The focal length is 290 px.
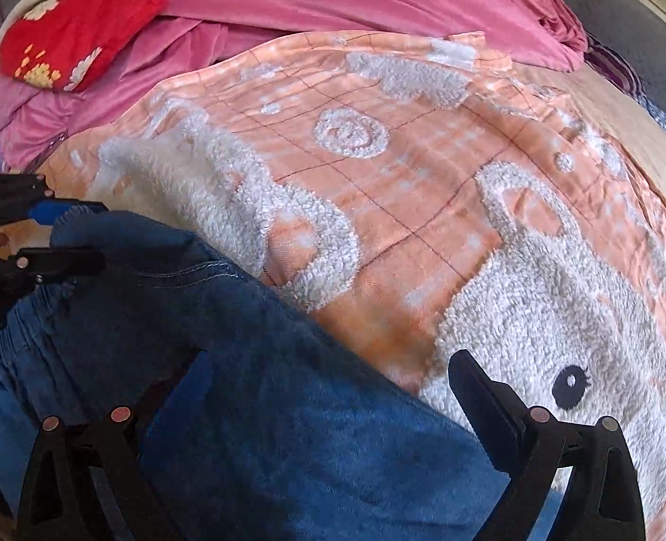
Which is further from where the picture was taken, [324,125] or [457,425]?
[324,125]

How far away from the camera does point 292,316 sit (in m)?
0.126

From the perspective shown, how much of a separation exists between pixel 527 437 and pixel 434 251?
0.110m

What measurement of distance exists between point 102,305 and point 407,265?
0.161 metres

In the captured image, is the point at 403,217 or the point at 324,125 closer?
the point at 403,217

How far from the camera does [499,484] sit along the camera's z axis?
8.9 cm

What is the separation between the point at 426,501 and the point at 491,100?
12.01 inches

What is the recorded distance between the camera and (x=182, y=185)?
0.551 feet

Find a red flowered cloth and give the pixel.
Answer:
(72, 39)

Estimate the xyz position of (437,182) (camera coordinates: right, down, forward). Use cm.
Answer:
(7.0, -5.9, 18.2)

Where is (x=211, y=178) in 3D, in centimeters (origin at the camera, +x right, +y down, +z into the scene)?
(-7.8, -5.9, 17.0)

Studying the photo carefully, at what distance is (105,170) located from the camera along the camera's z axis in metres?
0.199

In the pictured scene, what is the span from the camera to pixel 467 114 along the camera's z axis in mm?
221

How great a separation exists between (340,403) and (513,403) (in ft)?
0.211

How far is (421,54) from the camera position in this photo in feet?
0.980

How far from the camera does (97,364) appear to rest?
10.2 centimetres

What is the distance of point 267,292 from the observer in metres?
0.133

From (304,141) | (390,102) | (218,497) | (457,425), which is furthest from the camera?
(390,102)
